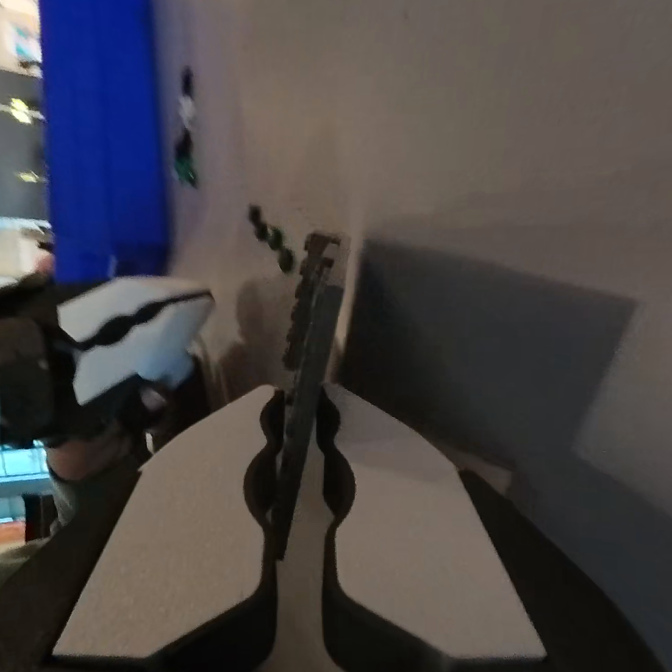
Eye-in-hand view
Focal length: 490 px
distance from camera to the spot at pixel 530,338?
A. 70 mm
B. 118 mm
B.
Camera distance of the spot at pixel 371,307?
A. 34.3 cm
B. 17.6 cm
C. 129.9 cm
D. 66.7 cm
B.
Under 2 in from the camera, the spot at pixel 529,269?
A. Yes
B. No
B.
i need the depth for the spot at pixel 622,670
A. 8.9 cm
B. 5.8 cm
B.
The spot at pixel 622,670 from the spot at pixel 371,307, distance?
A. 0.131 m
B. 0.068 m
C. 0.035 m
A.
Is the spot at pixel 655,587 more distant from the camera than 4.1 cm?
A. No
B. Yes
B.
